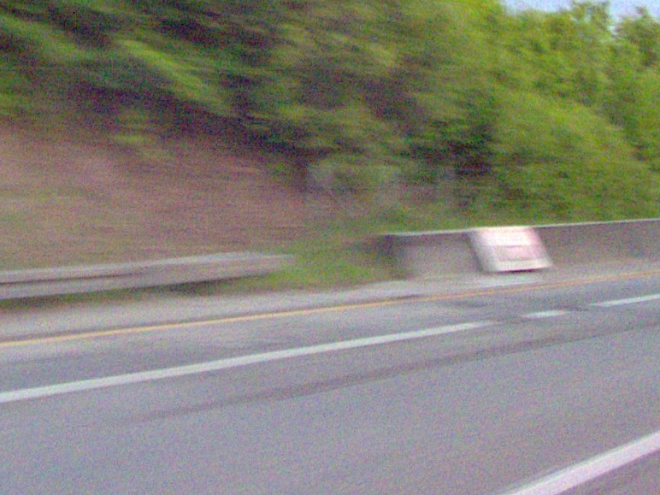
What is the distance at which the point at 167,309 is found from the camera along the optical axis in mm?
11436

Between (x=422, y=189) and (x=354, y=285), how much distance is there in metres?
10.6

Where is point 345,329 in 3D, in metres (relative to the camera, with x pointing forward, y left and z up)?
(10.66, -0.16, -0.96)

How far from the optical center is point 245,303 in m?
12.4

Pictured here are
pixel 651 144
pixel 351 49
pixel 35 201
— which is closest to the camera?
pixel 35 201

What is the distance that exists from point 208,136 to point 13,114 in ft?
19.0

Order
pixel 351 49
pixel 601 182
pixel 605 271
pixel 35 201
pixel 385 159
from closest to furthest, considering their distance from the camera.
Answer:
pixel 35 201 → pixel 605 271 → pixel 351 49 → pixel 385 159 → pixel 601 182

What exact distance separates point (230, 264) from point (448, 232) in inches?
251

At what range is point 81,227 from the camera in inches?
612

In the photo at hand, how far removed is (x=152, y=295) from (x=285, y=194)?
30.7 feet

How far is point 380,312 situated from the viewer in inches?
494

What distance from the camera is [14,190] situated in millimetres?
15450

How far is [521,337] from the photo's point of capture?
10.8 m

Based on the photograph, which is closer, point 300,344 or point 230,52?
point 300,344

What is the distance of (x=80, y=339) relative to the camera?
924 centimetres

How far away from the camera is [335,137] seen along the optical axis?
22.7 meters

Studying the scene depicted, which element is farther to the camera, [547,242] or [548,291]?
[547,242]

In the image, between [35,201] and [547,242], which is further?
[547,242]

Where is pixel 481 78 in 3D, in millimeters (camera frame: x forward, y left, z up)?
(23657, -3933, 4357)

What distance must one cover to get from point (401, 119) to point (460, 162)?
2383 millimetres

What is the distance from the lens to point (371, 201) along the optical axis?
904 inches

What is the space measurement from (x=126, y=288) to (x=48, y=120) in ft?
24.0

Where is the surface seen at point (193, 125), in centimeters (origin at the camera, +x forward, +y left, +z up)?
(2191, 356, 307)
